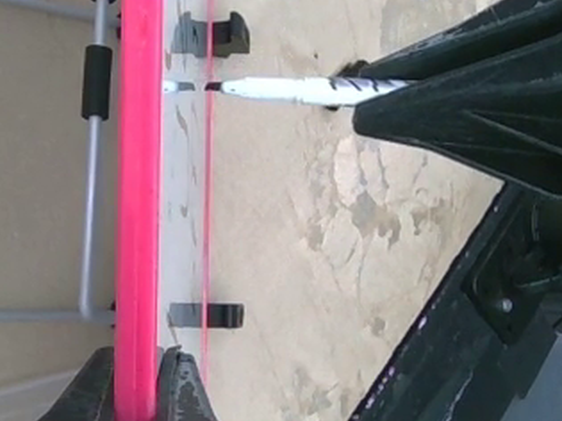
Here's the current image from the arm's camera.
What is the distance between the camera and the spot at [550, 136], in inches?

10.3 in

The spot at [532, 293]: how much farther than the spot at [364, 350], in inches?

4.0 in

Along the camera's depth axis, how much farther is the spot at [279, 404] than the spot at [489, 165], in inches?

7.1 in

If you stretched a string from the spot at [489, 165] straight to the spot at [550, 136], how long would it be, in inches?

0.9 in

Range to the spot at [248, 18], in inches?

17.9 in

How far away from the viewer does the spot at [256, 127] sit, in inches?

17.9 in

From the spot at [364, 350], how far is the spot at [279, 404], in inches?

3.0 in

